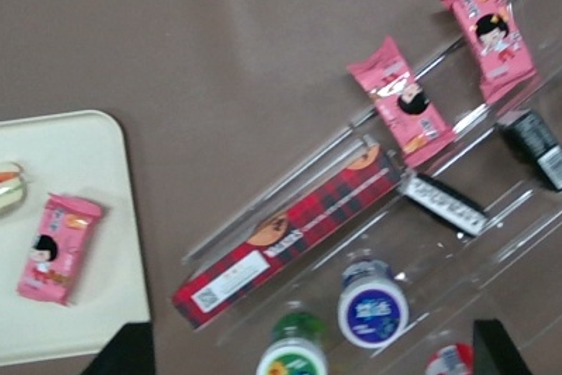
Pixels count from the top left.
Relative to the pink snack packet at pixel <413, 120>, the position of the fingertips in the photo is lower.
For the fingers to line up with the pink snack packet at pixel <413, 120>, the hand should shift 6.7 centimeters right.
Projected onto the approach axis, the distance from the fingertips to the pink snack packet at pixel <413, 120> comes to 38.7 centimeters.
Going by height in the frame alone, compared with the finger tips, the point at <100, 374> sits lower.
